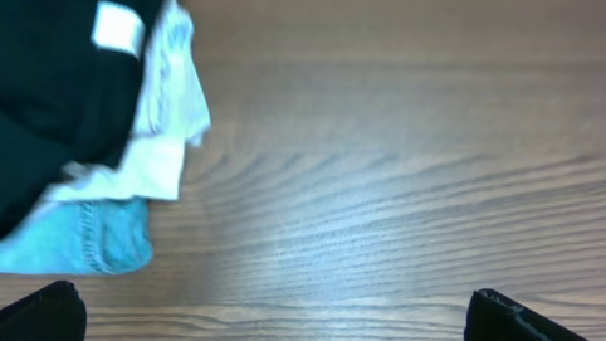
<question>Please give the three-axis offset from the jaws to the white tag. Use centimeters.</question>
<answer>Left: 10.1cm, then up: 3.3cm, then forward: 20.3cm.</answer>
